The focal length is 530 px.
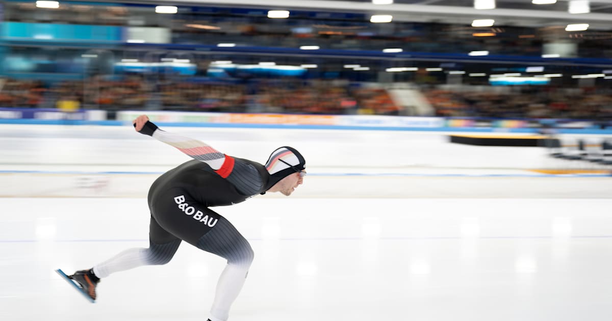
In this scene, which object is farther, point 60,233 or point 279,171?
point 60,233

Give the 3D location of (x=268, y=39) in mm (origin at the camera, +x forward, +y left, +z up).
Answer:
(20547, 1452, 4672)

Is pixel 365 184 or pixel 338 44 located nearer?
pixel 365 184

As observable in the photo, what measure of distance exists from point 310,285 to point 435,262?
0.92 meters

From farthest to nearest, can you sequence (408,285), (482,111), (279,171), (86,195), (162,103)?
1. (482,111)
2. (162,103)
3. (86,195)
4. (408,285)
5. (279,171)

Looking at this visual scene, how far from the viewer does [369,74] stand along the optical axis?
69.2 ft

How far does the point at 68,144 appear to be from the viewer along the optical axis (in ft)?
30.1

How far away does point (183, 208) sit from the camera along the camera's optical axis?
1971 mm

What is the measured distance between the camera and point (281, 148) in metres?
2.04

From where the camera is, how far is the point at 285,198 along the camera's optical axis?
5.40 meters

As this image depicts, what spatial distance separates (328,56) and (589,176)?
610 inches

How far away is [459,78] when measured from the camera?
71.1ft

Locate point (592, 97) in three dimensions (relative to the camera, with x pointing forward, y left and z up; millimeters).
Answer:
(21719, -11745, 2579)

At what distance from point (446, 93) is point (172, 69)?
10580 mm

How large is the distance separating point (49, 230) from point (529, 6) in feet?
66.7

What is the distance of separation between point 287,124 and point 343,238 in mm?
13129

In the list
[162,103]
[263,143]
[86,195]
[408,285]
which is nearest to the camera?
[408,285]

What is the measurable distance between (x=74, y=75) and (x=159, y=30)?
11.0ft

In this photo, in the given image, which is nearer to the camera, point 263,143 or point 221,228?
point 221,228

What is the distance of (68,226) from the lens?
394cm

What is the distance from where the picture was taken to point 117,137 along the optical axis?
10.8 meters

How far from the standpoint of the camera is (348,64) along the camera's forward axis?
20.9m

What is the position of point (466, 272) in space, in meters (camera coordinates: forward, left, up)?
(3.07, -0.93, -0.65)
